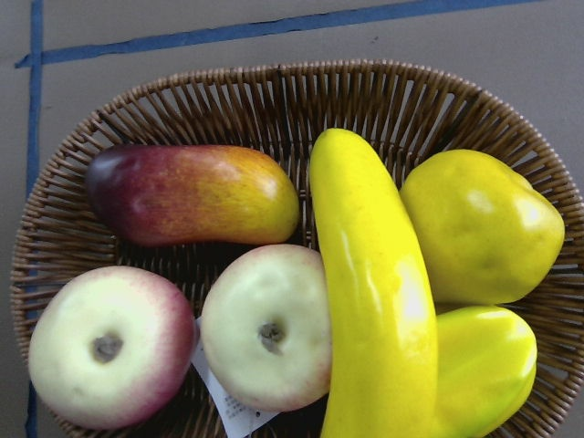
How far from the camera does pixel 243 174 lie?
219 millimetres

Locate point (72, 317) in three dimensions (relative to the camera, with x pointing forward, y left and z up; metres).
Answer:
(0.201, 0.105, -0.047)

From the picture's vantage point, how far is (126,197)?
21.9cm

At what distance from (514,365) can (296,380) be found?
0.094m

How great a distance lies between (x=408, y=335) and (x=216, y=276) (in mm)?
142

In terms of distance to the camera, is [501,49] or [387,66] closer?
[387,66]

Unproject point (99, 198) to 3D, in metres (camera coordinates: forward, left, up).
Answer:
(0.225, 0.104, 0.010)

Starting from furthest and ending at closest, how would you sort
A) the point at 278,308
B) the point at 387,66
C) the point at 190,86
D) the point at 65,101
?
1. the point at 65,101
2. the point at 190,86
3. the point at 387,66
4. the point at 278,308

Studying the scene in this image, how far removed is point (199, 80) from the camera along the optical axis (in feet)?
0.777

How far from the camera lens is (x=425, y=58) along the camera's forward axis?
0.265 meters

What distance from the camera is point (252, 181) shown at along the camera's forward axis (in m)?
0.220

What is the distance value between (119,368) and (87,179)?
10.4 cm

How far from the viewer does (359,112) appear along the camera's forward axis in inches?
9.60

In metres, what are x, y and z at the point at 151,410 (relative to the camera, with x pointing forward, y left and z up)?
(0.206, 0.069, -0.094)

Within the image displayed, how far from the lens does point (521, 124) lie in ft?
0.691

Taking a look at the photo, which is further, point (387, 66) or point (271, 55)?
point (271, 55)

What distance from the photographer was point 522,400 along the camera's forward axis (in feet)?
0.599

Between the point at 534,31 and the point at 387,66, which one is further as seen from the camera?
the point at 534,31

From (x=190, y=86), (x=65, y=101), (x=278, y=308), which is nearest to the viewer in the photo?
(x=278, y=308)

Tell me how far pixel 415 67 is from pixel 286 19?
10.5 centimetres

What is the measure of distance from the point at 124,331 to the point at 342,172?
12.6 centimetres

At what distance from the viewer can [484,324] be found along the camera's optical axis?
0.186 meters

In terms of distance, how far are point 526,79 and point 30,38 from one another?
342mm
